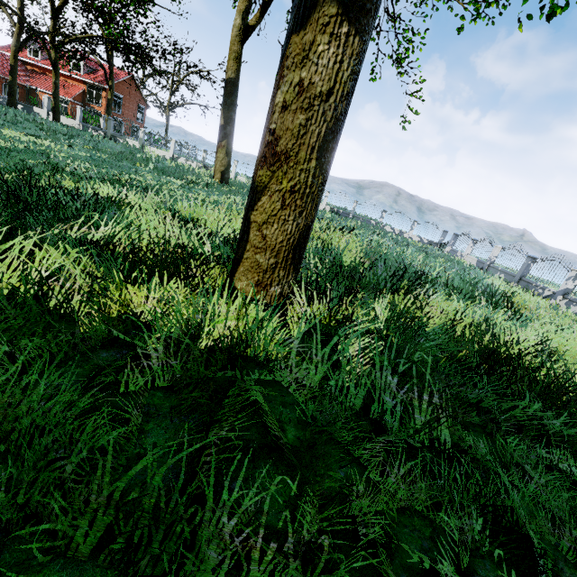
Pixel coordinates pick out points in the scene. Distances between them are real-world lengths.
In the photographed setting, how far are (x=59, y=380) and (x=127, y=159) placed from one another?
64.8 feet

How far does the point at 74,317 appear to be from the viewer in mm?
2807

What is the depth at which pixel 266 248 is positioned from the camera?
3.60 metres

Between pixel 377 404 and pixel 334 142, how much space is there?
281cm

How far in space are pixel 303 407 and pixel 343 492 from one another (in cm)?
67

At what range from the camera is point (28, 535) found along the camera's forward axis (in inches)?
51.3

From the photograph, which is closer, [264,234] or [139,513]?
[139,513]

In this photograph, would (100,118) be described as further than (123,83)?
No

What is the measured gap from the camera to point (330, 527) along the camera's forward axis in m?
1.60

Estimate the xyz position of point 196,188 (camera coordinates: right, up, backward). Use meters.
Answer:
(-4.85, 5.23, -15.14)

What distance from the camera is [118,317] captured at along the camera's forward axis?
303 centimetres

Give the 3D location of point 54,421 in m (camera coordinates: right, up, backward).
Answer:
(-1.49, -0.85, -1.83)

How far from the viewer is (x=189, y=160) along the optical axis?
28.8 meters

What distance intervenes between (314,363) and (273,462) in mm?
1082

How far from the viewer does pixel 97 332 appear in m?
2.57

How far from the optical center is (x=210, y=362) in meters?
2.82

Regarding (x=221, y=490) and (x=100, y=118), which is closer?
(x=221, y=490)

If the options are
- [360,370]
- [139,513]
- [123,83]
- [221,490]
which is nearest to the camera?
[139,513]

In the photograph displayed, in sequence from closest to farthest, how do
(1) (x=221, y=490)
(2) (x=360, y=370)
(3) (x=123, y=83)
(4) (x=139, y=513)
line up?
(4) (x=139, y=513), (1) (x=221, y=490), (2) (x=360, y=370), (3) (x=123, y=83)

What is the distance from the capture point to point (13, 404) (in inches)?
65.8

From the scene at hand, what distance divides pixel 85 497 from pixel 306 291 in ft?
12.8

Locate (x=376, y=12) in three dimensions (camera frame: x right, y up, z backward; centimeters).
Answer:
(87, 275, -287)

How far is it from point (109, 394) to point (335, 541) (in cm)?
178
